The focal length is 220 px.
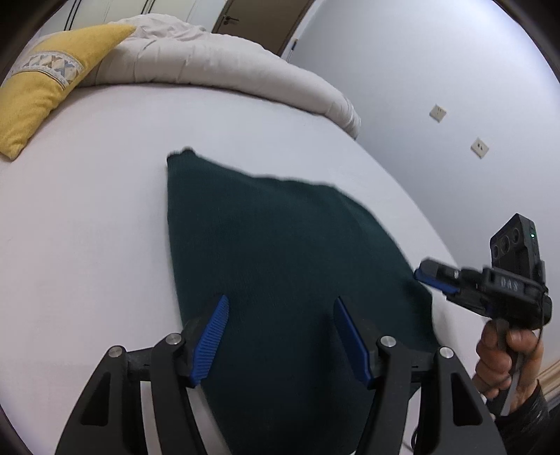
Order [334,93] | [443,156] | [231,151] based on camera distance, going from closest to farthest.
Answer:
1. [231,151]
2. [334,93]
3. [443,156]

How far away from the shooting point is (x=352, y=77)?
1.26 metres

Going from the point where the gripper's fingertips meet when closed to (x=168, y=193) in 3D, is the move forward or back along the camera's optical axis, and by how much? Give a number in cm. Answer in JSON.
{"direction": "forward", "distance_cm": 5.7}

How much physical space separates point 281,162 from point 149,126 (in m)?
0.22

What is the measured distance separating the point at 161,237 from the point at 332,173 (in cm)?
30.4

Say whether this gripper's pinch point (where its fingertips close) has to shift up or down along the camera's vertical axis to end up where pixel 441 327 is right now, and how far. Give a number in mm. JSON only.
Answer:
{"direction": "down", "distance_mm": 96}

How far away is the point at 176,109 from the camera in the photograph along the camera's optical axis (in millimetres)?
317

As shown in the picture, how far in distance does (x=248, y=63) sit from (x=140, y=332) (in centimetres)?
62.7

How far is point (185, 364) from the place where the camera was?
0.06 m

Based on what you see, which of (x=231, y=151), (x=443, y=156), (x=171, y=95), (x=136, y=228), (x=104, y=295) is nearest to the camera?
(x=104, y=295)

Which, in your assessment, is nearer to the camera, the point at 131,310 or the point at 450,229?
the point at 131,310

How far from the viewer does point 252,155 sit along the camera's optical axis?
0.991 ft

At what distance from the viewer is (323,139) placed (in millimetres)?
472

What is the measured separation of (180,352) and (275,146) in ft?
1.14

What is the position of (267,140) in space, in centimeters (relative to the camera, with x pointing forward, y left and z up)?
(35.2, 2.0, 17.9)

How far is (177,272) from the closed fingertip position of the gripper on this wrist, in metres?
0.08

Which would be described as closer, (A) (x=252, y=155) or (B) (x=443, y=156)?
(A) (x=252, y=155)

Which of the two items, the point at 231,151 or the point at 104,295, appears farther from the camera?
the point at 231,151

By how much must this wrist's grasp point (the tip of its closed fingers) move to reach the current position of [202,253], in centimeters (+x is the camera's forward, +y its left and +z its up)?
(2.6, 5.8, 2.5)

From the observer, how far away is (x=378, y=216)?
333 mm

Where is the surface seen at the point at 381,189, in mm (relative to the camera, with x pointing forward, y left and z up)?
(414, -218, 110)

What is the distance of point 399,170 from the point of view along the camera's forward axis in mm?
1140

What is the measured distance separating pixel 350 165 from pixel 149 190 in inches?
15.40

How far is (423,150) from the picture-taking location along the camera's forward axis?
3.196 ft

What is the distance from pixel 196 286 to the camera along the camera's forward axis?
0.14 metres

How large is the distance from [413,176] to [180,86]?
1.25 meters

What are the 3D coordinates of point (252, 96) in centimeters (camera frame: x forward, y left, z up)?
(51.2, 7.8, 41.6)
